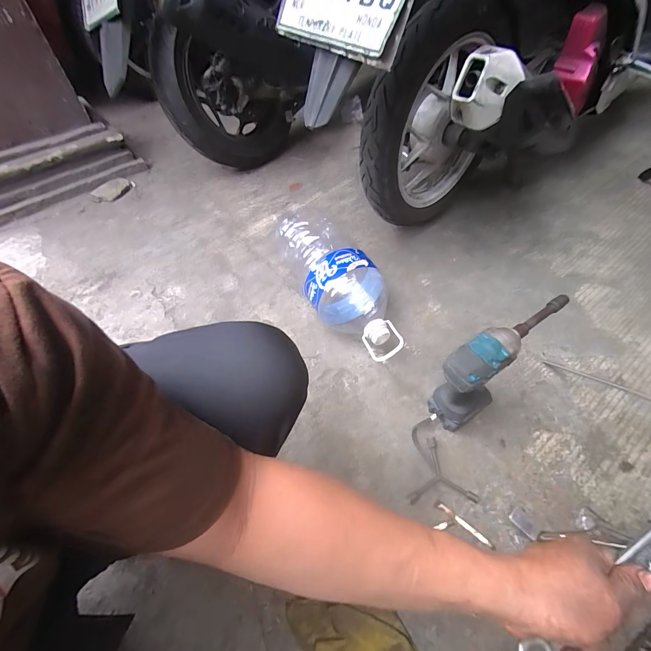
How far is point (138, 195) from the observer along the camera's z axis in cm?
124.8

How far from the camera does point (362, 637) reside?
1.587 ft

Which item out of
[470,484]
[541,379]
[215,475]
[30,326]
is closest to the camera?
[30,326]

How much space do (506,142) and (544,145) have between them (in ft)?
0.430

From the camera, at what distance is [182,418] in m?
0.256

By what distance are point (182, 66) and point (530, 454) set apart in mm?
1373

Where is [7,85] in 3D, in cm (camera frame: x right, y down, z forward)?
(-93.7, -71.4, 100.9)

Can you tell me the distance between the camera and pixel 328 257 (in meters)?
0.716

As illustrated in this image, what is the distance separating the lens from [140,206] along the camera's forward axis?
120.3cm

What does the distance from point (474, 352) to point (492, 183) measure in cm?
87.9

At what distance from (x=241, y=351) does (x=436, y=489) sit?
46.7cm

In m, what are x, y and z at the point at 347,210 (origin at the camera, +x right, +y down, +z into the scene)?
(0.079, -0.393, 1.099)

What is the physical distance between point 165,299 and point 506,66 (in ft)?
2.968

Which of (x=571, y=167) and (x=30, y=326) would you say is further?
(x=571, y=167)

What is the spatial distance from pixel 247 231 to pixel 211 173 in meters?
0.419

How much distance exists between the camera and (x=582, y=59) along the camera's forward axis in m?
0.707

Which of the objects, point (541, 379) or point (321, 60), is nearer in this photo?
point (321, 60)

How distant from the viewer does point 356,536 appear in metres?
0.275

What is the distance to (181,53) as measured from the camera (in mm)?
969

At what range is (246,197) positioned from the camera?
3.891 feet

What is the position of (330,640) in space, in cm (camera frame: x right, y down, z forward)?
(0.9, 44.2, 48.3)

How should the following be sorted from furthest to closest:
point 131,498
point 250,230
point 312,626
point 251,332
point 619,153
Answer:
point 619,153
point 250,230
point 312,626
point 251,332
point 131,498

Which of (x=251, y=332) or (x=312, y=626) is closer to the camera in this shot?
(x=251, y=332)
